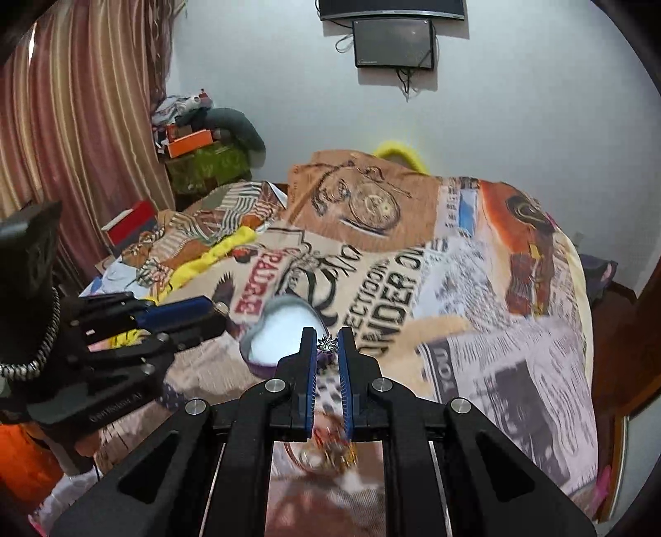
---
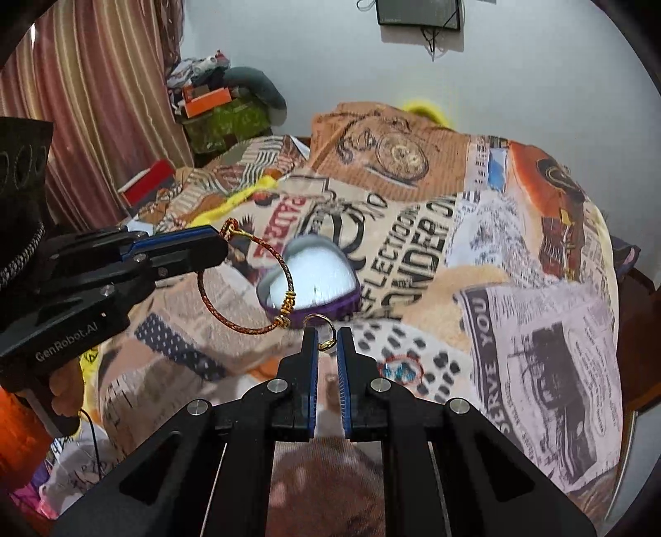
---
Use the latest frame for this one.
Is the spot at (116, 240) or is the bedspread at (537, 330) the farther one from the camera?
the bedspread at (537, 330)
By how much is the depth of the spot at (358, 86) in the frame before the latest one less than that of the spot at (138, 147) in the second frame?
17.2 centimetres
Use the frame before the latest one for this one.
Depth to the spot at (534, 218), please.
46.5 centimetres
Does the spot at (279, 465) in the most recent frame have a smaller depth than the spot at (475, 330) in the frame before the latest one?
yes
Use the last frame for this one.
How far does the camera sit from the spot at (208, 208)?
74.9 centimetres
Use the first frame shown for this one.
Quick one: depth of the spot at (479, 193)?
60.4 centimetres
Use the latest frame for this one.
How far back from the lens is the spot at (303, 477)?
12.2 centimetres
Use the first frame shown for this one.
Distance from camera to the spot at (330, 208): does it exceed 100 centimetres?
no
